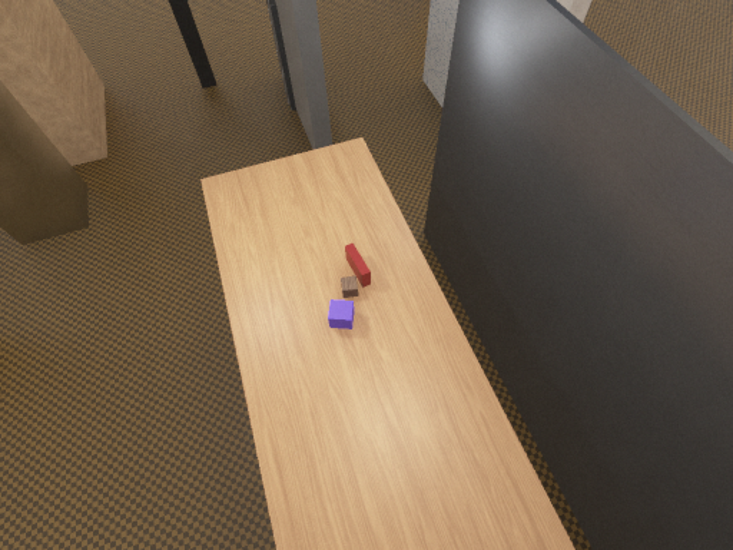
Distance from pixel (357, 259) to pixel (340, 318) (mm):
176
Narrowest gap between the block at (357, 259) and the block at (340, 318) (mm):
74
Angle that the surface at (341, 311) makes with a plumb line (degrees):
88
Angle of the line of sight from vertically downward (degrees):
31
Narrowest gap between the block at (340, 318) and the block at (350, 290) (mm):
35
